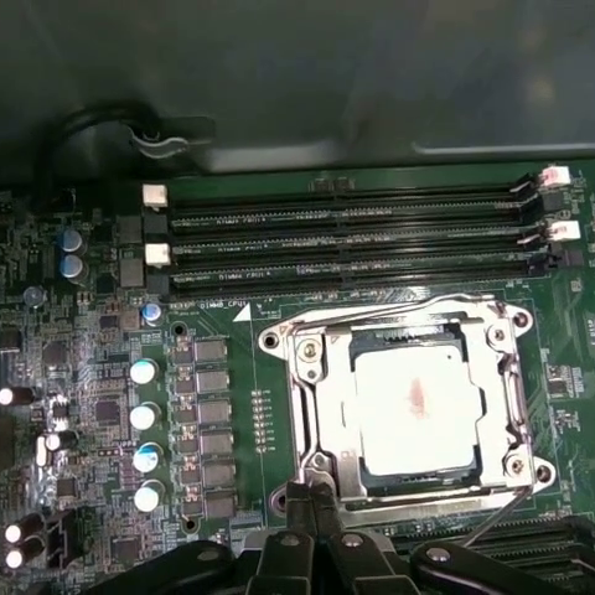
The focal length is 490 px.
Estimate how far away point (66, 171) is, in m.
0.171
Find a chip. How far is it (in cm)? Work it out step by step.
Location: (211, 381)
Opposite edges: (196, 381), (228, 381)
Size in pixels = 228 − 196 = 32 px
Actual size ≈ 1.1 cm
Depth = focal length × actual size / size in pixels = 490 × 1.1 / 32 = 16.8 cm
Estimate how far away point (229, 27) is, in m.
0.114
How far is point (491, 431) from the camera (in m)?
0.169
